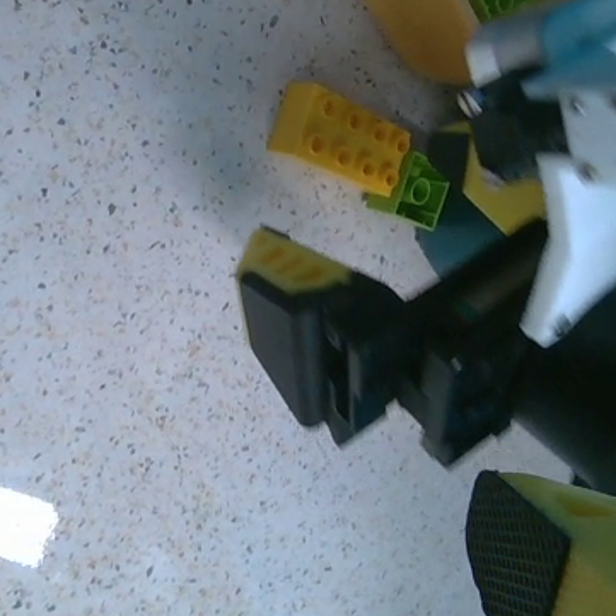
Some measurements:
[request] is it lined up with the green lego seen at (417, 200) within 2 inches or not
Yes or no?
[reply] no
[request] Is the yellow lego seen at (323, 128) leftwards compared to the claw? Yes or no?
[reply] no
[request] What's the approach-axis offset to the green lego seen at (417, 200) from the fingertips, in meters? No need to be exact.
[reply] approx. 0.23 meters
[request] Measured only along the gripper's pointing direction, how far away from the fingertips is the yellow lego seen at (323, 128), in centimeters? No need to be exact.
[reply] approx. 21 centimeters
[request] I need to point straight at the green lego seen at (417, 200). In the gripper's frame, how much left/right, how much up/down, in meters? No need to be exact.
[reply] right 0.09 meters, down 0.05 meters
